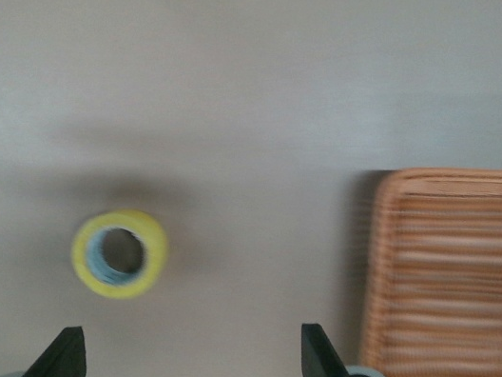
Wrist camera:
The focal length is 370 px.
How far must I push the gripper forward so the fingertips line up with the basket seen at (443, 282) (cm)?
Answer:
Approx. 29.8 cm.
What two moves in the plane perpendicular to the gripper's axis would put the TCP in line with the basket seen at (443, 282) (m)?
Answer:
Right 0.306 m; down 0.085 m.
